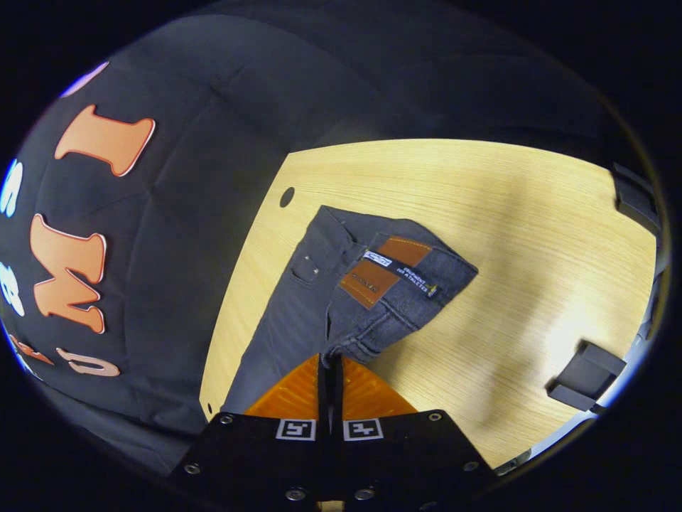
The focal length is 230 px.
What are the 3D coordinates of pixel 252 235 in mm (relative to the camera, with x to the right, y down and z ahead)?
(-230, -63, 559)

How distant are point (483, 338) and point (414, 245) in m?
0.113

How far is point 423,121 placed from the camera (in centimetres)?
55.1

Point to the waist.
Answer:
[395, 284]

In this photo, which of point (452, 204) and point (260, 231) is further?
point (260, 231)

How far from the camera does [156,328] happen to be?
0.480 m

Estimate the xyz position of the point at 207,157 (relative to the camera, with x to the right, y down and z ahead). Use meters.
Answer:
(-0.317, -0.274, 0.430)

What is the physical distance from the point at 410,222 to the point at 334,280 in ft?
0.403

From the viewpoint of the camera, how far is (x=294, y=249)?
38.5 centimetres

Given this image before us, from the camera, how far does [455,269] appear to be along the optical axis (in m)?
0.174

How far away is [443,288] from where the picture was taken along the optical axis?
0.565 ft

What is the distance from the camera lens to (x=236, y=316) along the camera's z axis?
0.498 meters

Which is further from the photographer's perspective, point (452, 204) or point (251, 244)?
point (251, 244)

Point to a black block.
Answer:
(583, 377)

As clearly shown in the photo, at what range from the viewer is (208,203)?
1.567 ft

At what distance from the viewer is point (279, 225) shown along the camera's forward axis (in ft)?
1.501

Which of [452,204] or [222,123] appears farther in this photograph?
[222,123]

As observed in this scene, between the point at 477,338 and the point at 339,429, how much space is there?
0.473ft

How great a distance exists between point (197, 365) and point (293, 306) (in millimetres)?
663
